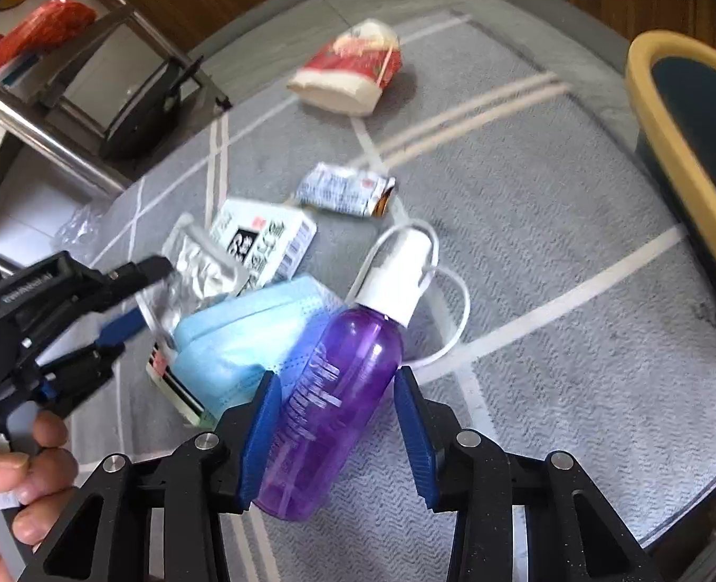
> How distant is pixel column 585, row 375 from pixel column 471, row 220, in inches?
about 3.4 inches
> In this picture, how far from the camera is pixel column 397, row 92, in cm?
about 19.6 centimetres
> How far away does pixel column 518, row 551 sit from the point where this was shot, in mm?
about 84 millimetres
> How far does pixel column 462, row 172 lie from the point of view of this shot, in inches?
about 6.1 inches
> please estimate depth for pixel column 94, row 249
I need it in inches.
about 12.4 inches
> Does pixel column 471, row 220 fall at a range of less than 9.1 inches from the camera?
yes
